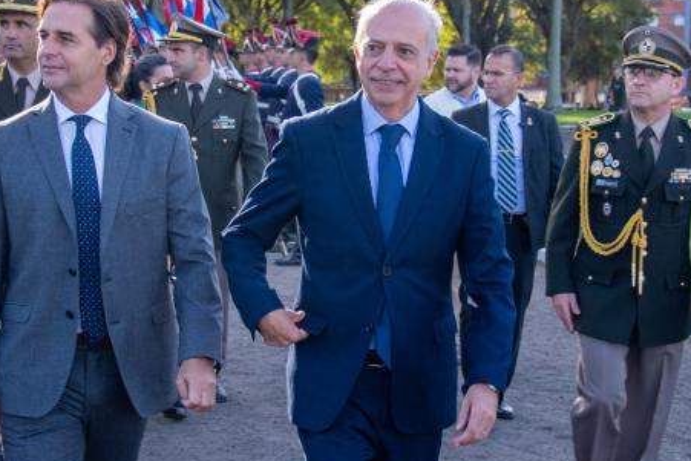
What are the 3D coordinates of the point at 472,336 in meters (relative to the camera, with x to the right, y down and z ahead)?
(0.35, 0.29, 3.88)

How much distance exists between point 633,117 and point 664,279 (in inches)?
27.7

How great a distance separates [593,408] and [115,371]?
236cm

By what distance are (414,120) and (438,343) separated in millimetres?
614

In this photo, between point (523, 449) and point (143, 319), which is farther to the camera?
point (523, 449)

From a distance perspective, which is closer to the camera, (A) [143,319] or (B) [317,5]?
(A) [143,319]

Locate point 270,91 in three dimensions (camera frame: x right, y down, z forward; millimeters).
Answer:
(-891, -1656, 16913)

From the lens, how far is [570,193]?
5.88 meters

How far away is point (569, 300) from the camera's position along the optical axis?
5758 mm

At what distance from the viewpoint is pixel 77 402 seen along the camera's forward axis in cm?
388

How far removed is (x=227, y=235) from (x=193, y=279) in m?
0.17

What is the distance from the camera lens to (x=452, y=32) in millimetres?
53867

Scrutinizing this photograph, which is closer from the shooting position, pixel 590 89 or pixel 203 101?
pixel 203 101

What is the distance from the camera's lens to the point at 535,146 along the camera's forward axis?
25.3ft

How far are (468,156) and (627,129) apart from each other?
208 centimetres

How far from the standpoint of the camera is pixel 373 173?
388 centimetres

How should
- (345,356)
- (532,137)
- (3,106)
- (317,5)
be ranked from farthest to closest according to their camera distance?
1. (317,5)
2. (532,137)
3. (3,106)
4. (345,356)

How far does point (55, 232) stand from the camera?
3.84 meters

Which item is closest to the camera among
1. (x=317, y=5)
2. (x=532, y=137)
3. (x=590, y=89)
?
(x=532, y=137)

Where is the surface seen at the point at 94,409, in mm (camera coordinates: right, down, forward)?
(-686, 489, 3905)

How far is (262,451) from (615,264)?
6.91 feet

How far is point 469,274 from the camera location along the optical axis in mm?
3922

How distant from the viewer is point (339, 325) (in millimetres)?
3771
